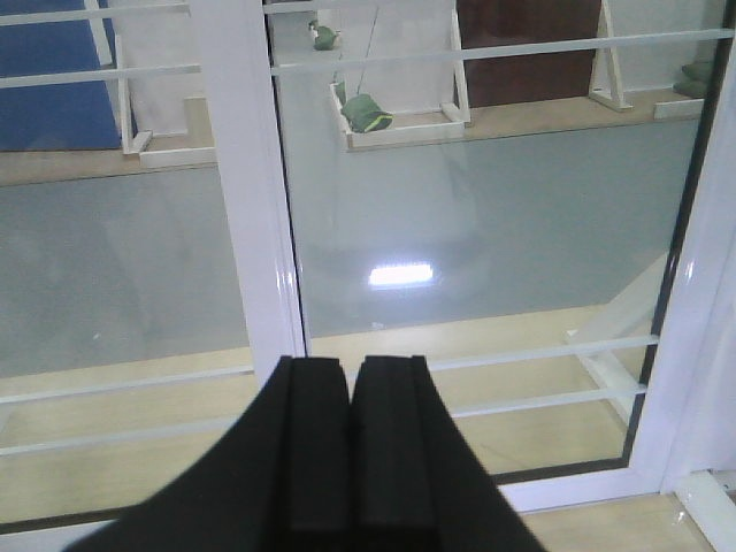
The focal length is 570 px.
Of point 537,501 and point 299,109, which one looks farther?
point 537,501

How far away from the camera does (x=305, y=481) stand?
3.18 inches

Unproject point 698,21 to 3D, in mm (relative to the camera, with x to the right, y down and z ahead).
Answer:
(427, -284, 710)

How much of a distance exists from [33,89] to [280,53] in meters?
0.285

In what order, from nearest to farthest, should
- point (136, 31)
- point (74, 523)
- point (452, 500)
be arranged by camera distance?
1. point (452, 500)
2. point (136, 31)
3. point (74, 523)

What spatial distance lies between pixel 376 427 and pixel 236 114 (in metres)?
0.629

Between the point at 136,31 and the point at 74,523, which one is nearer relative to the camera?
the point at 136,31

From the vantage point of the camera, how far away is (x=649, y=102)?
75.7 centimetres

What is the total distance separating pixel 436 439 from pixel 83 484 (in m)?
1.093

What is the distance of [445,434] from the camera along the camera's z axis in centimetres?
9.1

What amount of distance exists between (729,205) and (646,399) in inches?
14.13

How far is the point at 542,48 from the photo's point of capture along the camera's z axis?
69.2 cm

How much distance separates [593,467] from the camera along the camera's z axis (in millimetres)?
1048

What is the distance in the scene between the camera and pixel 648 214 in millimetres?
840

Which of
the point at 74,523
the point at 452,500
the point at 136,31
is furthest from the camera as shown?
the point at 74,523

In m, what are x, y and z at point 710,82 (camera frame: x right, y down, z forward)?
(0.466, -0.219, 0.750)

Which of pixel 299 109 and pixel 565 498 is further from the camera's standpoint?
pixel 565 498

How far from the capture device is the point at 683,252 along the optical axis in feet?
2.806

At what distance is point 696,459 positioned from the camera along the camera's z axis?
3.472ft

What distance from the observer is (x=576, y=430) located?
3.350 ft

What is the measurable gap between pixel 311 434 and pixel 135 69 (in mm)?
654

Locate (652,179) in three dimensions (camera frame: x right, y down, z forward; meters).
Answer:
(0.425, -0.100, 0.815)

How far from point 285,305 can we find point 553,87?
0.459m
